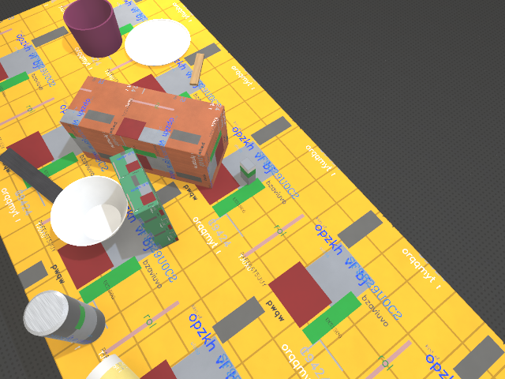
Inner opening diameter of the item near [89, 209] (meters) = 0.118
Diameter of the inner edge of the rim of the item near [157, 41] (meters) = 0.136
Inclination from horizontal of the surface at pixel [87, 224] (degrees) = 0
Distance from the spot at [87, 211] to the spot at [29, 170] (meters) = 0.140
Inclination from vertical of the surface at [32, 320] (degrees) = 90
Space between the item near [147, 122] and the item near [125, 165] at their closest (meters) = 0.033
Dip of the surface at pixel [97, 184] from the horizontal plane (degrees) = 64
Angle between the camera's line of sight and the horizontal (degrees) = 63
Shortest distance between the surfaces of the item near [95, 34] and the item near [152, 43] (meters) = 0.011
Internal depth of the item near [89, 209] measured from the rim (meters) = 0.053
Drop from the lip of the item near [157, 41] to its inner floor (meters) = 0.009
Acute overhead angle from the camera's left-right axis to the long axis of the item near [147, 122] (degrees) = 16
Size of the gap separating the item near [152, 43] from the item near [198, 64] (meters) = 0.021
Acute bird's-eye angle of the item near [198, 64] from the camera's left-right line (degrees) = 84
